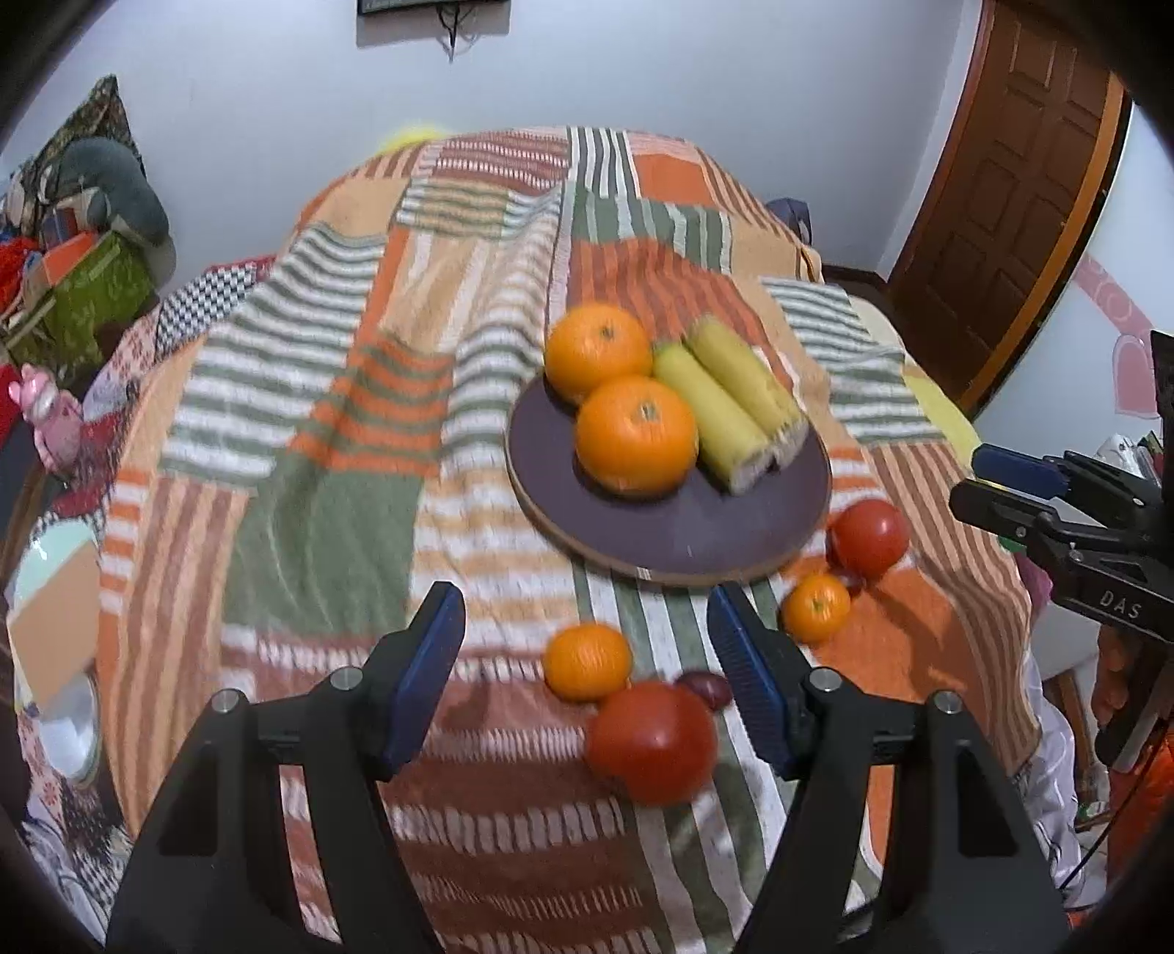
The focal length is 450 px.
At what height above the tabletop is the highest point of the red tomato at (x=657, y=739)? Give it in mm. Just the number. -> 43
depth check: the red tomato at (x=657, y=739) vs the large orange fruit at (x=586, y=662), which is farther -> large orange fruit
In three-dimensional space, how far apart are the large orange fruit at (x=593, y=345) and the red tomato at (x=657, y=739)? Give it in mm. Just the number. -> 202
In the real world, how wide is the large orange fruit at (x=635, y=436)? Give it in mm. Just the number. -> 62
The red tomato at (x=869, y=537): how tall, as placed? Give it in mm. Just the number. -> 37
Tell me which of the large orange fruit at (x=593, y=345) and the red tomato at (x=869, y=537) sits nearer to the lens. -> red tomato
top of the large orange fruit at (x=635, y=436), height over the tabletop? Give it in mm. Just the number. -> 45
